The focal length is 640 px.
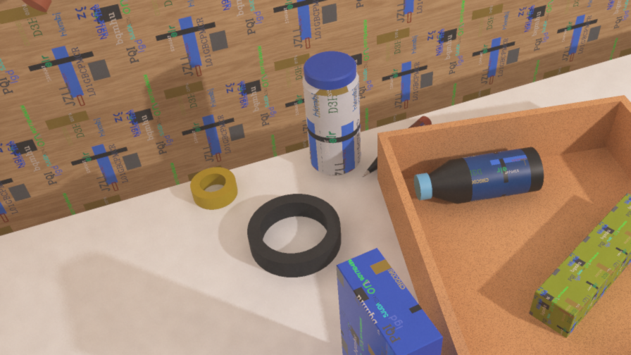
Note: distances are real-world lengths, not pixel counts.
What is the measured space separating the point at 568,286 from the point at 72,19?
692 mm

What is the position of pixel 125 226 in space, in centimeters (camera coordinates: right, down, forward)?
(-22.7, 5.8, 76.1)

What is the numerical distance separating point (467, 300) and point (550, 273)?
96mm

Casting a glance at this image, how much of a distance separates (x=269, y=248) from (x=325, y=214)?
7.6 centimetres

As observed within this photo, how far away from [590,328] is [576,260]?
65mm

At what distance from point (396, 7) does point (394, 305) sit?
67.6 cm

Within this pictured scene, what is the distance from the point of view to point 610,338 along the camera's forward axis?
60.7 cm

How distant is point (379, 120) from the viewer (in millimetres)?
1164

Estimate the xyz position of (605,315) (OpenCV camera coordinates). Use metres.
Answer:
(0.285, 0.135, 0.625)

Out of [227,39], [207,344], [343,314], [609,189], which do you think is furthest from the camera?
[227,39]

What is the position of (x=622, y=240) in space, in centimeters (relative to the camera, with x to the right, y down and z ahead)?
(31.0, 6.4, 64.3)

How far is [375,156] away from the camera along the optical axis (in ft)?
2.70

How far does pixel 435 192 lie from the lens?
0.72 meters

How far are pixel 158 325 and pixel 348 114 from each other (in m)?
0.31

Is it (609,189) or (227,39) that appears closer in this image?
(609,189)

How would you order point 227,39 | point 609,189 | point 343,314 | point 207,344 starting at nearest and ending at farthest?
point 343,314
point 207,344
point 609,189
point 227,39

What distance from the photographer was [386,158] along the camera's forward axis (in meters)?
0.71

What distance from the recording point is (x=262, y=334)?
0.64m

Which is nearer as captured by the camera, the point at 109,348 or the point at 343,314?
the point at 343,314

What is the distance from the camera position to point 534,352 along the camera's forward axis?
601 millimetres

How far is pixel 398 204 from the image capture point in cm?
67.7

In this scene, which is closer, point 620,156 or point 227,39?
point 620,156

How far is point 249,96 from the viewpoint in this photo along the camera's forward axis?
1.03 m
